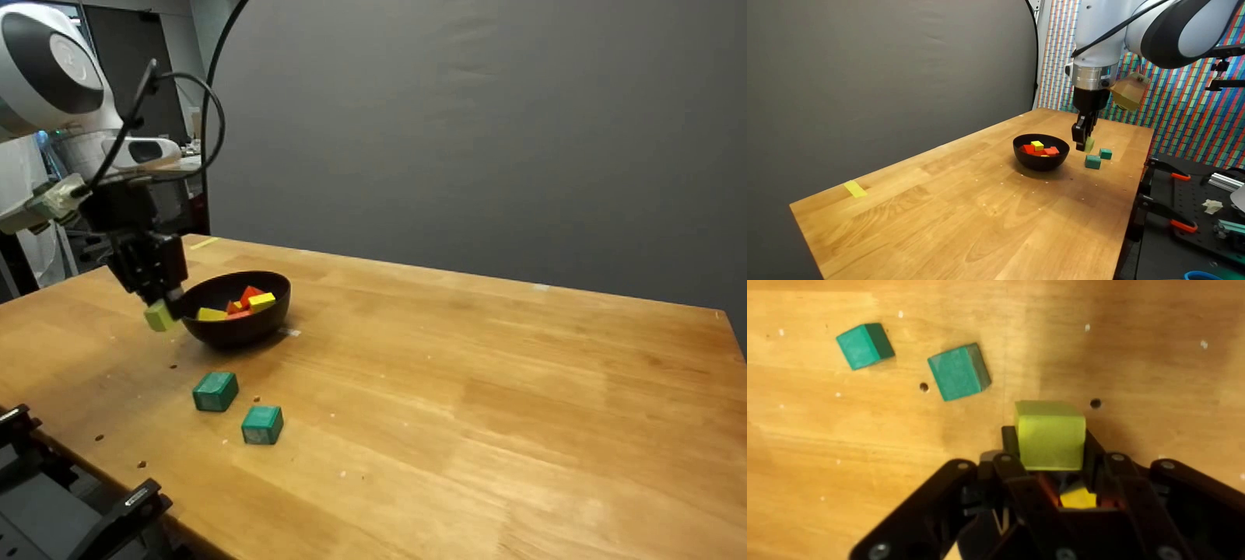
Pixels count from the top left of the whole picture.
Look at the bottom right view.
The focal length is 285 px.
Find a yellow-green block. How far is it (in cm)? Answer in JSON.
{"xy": [1051, 441], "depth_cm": 15.0}
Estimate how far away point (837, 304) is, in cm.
26.7
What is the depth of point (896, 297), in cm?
25.1
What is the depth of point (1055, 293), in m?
0.219
